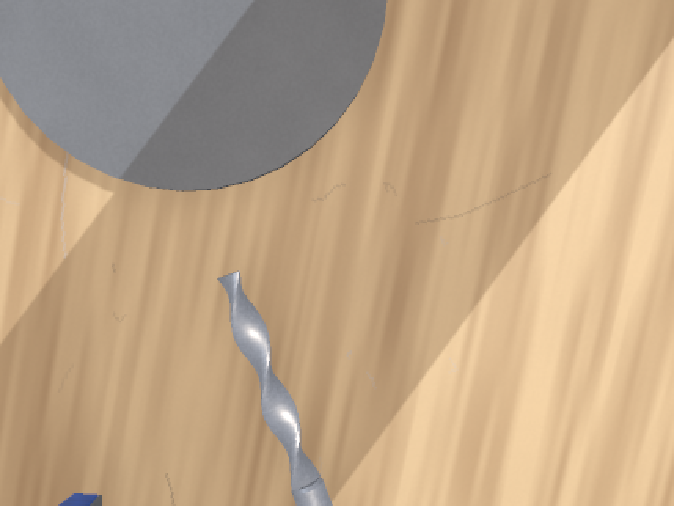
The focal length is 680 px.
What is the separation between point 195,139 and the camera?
15.4cm

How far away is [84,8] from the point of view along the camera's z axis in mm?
151

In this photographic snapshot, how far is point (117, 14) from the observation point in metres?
0.15

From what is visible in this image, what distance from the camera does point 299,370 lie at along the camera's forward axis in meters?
0.16

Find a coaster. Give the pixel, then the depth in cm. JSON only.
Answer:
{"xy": [183, 29], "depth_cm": 15.3}

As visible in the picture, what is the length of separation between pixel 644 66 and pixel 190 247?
114 mm

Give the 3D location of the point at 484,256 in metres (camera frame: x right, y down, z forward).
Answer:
(0.035, 0.001, 0.163)

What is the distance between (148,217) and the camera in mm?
158

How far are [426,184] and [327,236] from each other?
26 mm

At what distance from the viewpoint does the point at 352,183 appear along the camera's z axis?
16.0 centimetres

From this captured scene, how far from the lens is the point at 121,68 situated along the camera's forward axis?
0.500ft

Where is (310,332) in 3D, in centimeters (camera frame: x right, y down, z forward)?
(-0.6, 1.9, 16.1)

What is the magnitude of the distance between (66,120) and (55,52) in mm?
15

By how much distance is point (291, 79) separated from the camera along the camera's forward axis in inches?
6.08
